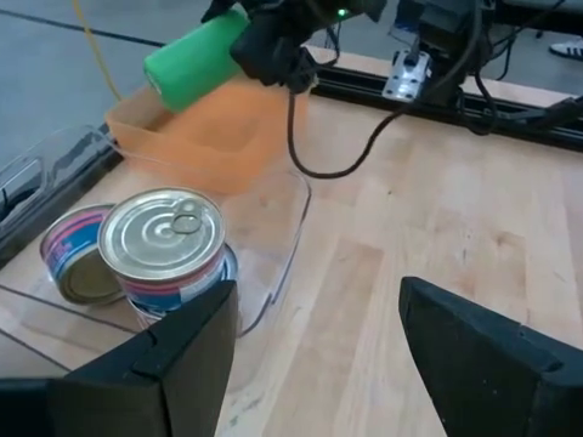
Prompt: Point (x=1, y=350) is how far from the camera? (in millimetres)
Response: Depth: 320 mm.

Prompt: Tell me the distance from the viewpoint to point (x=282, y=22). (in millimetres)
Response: The camera is 379 mm from point (x=282, y=22).

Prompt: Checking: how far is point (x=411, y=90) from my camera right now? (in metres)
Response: Maybe 0.61 m.

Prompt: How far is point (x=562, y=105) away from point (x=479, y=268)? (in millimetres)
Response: My estimate is 295 mm.

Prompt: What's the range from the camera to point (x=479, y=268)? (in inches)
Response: 16 in, roughly.

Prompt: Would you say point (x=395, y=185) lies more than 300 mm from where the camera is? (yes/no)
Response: yes

